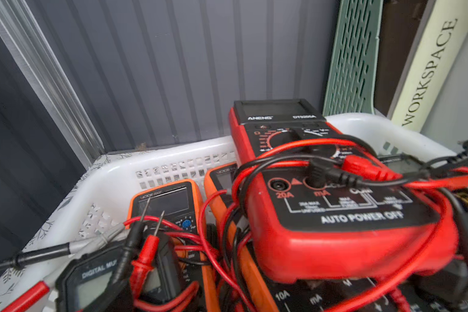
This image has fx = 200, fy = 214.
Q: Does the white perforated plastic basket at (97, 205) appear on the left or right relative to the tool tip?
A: Left.
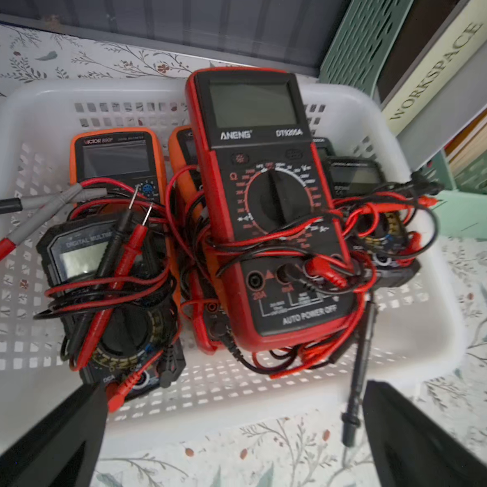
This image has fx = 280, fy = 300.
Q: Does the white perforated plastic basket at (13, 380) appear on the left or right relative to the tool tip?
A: Left.
